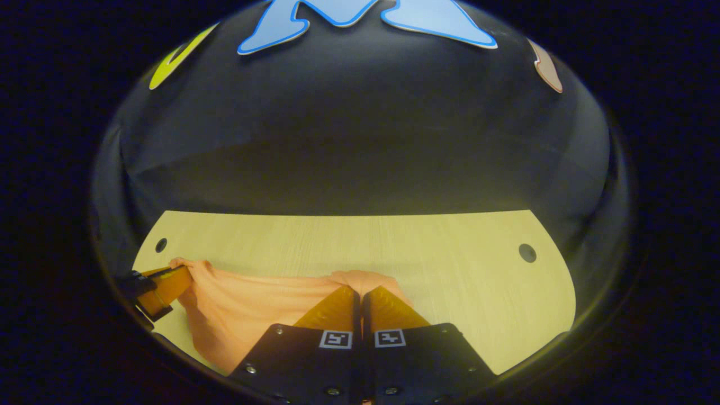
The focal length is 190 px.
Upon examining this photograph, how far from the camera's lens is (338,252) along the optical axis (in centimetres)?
30.2

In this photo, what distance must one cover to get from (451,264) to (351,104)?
32.8 cm

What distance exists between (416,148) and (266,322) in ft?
1.198

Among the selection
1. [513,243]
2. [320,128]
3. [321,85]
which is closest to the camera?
[321,85]

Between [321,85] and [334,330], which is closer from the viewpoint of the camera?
[334,330]

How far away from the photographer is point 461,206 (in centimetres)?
35.7

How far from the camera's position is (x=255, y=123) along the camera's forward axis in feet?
0.739

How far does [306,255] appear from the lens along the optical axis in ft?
0.965

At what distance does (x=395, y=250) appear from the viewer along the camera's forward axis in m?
0.305

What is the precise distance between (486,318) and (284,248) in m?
0.373

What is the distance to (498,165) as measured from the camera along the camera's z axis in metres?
0.270

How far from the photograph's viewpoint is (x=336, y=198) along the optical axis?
1.125 feet

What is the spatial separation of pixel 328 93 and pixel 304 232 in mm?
281

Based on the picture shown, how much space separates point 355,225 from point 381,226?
50 millimetres

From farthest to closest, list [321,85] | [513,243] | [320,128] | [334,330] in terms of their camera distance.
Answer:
[513,243] → [320,128] → [321,85] → [334,330]

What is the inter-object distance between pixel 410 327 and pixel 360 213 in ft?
1.012

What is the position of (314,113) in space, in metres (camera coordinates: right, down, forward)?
(-0.066, -0.153, 0.223)

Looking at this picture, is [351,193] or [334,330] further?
[351,193]

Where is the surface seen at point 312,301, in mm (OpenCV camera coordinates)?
(-63, 141, 201)

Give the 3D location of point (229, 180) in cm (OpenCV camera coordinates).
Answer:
(-27.6, -6.4, 30.5)

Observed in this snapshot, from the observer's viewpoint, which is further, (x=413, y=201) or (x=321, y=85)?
(x=413, y=201)

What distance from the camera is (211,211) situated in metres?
0.375

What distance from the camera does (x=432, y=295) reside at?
227mm
